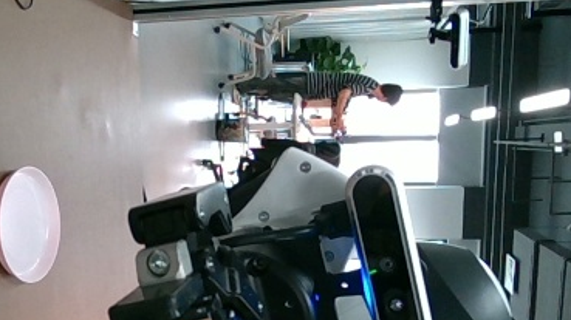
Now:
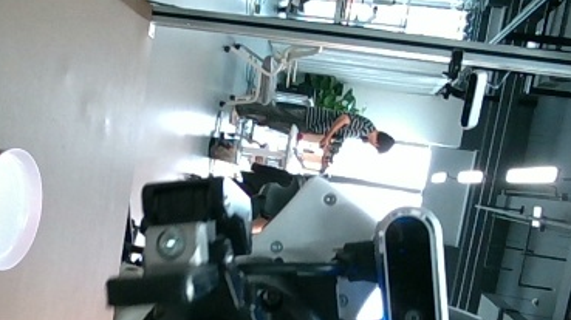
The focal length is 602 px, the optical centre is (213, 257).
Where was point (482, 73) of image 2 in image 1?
[463, 12]
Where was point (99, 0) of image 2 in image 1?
[80, 11]
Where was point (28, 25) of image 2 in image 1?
[17, 48]
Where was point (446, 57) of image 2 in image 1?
[428, 2]
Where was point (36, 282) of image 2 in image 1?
[67, 288]
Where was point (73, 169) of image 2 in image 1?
[83, 176]
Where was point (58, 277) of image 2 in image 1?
[87, 280]
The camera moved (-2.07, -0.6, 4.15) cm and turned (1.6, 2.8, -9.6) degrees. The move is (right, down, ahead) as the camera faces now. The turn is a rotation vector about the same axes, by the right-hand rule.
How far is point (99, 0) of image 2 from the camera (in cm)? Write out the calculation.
Match in image 1: (80, 11)
Lens distortion: small
Corrected for the turn = (80, 11) rotated by (-1.6, -2.8, 9.6) degrees = (92, 7)
Disparity in x = 92 − 99 = -7 px, too small to triangulate
Depth by eye ≈ 112.9 cm
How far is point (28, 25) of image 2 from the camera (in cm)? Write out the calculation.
Match in image 1: (17, 48)
Lens distortion: small
Corrected for the turn = (17, 48) rotated by (-1.6, -2.8, 9.6) degrees = (23, 31)
Disparity in y = 31 − 25 = 6 px, too small to triangulate
Depth by eye ≈ 89.9 cm
